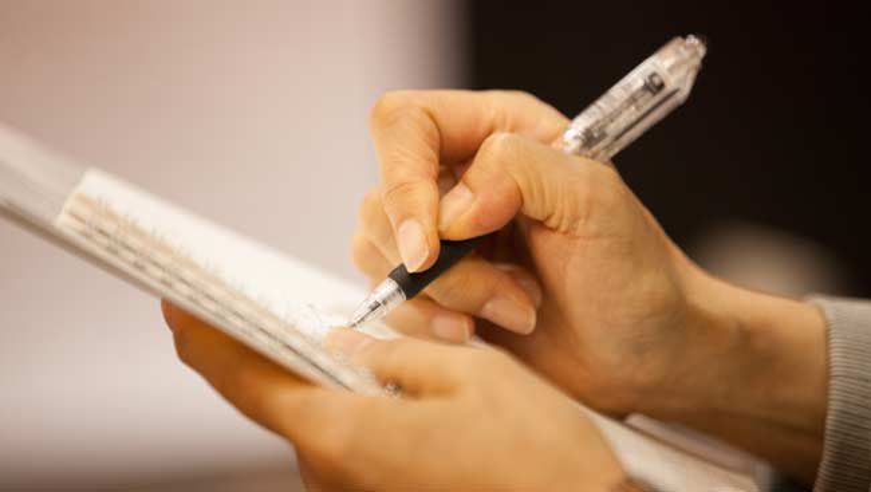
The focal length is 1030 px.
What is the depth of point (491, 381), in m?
0.236
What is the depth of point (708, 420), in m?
0.342
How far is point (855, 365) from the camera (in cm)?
32.5
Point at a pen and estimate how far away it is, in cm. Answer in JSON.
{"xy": [579, 140], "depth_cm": 32.1}
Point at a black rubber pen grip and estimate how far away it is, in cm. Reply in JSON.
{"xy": [437, 268], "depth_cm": 29.5}
